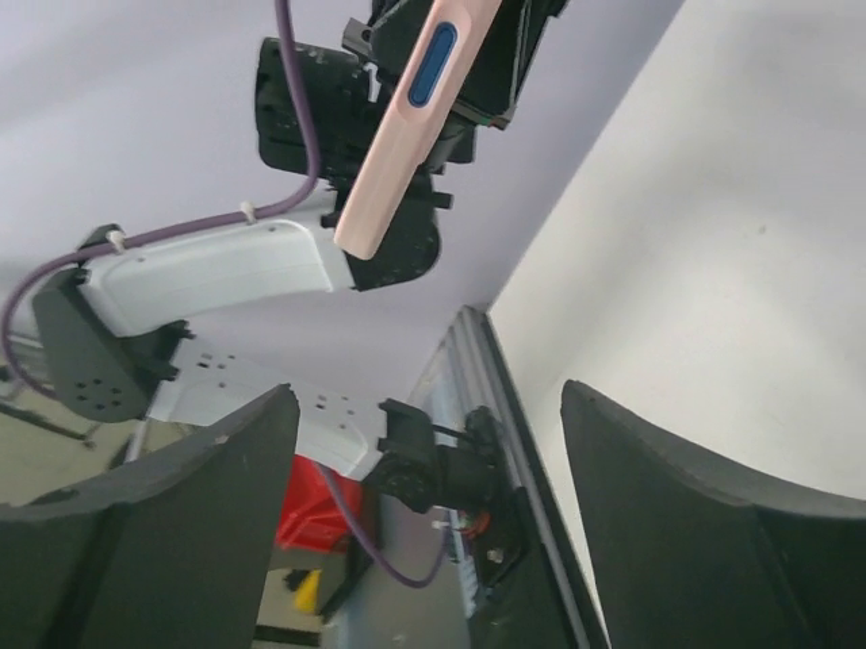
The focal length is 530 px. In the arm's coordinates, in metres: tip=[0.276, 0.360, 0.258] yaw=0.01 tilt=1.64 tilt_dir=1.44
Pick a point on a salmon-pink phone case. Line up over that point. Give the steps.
Salmon-pink phone case: pixel (455, 27)
Going straight down, the gripper lands: right of the picture
Gap right in the picture ≈ 0.066 m (measured in the arm's xy plane; from this camera angle, the point appears left of the landing spot)
Gap up in the picture ≈ 0.104 m
Picture right, in the arm's axes = (cos(yaw), sin(yaw)) = (cos(0.01), sin(0.01)) = (1.000, 0.010)
Picture up, in the arm's axes = (-sin(yaw), cos(yaw)) = (-0.010, 1.000)
Move = gap right · picture right + gap up · picture up = 0.066 · (1.000, 0.010) + 0.104 · (-0.010, 1.000) = (0.065, 0.105) m
New position = tip + move = (0.276, 0.360) + (0.065, 0.105) = (0.341, 0.465) m
Length of the move = √(0.065² + 0.105²) = 0.123 m
Lined up already (within 0.02 m)? 0.123 ≥ 0.02, so no
